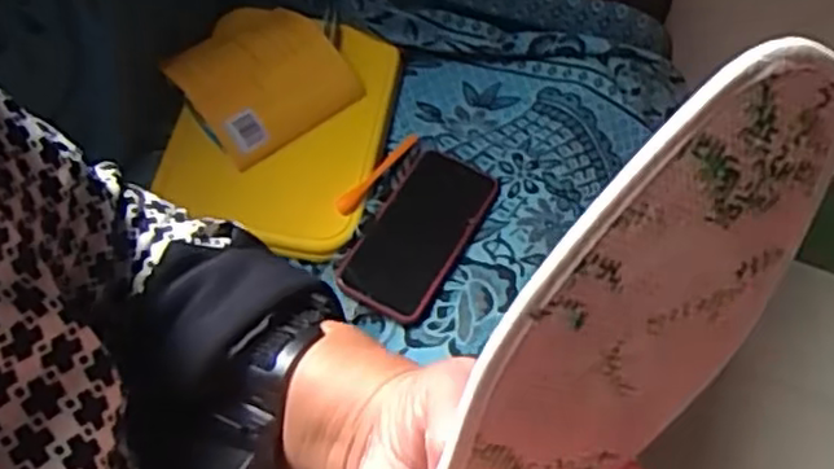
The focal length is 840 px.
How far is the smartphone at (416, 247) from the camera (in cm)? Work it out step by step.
Edges: (460, 161), (367, 307)
True size across the view ≈ 14.9 cm
Size in the image = sqrt((460 - 367)^2 + (307 - 161)^2) = 173 px
Depth = focal length * true size / size in the image = 840 * 14.9 / 173 = 72.3 cm
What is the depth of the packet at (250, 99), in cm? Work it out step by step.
Edges: (200, 118), (321, 25)
True size across the view ≈ 13.8 cm
Size in the image = sqrt((321 - 200)^2 + (118 - 25)^2) = 153 px
Depth = focal length * true size / size in the image = 840 * 13.8 / 153 = 75.8 cm
